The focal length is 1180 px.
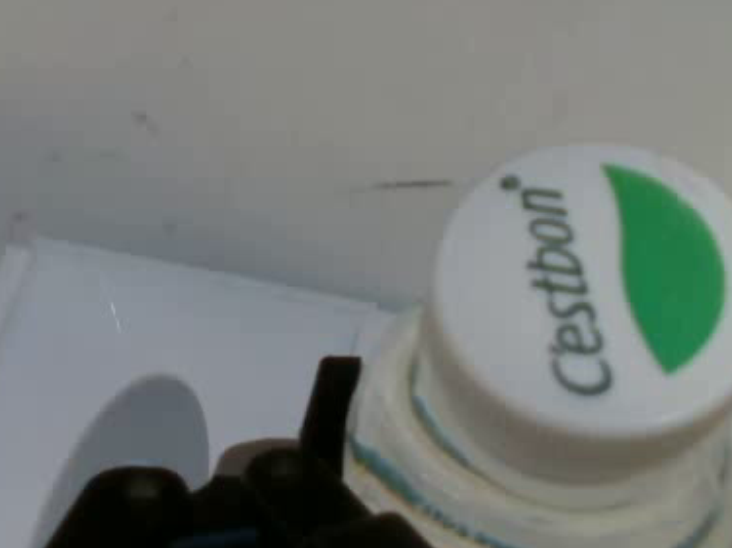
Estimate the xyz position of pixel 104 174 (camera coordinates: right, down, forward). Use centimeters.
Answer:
(-9.6, -3.6, 42.6)

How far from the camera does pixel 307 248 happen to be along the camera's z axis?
0.411m

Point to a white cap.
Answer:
(596, 291)

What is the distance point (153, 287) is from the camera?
316 millimetres

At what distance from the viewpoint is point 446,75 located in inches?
17.55

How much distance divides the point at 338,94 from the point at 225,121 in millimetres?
44

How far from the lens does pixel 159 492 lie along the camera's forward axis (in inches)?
5.25

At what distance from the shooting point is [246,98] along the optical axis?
0.441m

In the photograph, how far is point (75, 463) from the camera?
29.6 cm

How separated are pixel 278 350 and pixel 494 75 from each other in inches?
7.20

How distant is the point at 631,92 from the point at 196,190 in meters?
0.164

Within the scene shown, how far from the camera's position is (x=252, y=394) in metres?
0.301

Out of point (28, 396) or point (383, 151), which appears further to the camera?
point (383, 151)

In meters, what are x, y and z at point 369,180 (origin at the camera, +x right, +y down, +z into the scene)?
(0.002, -0.034, 0.424)

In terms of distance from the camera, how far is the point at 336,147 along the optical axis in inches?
16.96

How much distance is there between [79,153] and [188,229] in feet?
0.178

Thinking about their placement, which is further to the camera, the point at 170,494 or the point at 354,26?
the point at 354,26
